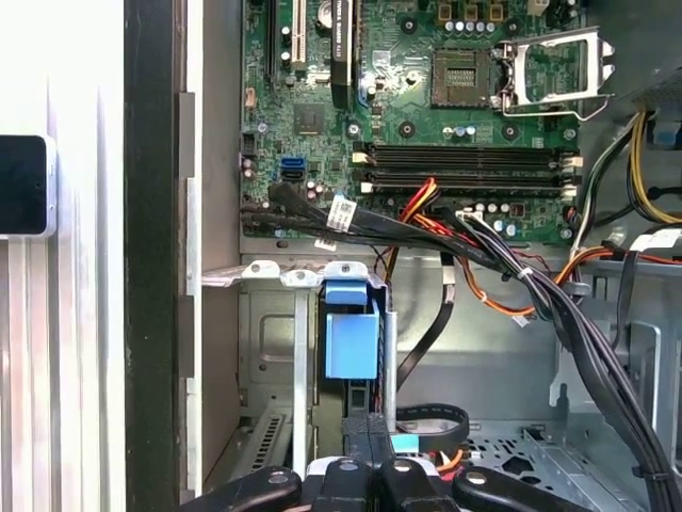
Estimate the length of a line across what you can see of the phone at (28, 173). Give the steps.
True size ≈ 7.6 cm
Endpoints: (28, 135), (28, 236)
Size in the image = 236 - 135 = 101 px
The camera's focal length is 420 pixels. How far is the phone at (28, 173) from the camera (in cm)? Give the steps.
Depth = focal length · true size / size in the image = 420 · 7.6 / 101 = 31.6 cm
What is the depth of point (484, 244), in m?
0.255
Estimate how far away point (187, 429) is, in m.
0.163
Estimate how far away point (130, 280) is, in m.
0.154
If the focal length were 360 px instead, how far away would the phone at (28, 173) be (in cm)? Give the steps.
Depth = focal length · true size / size in the image = 360 · 7.6 / 101 = 27.1 cm
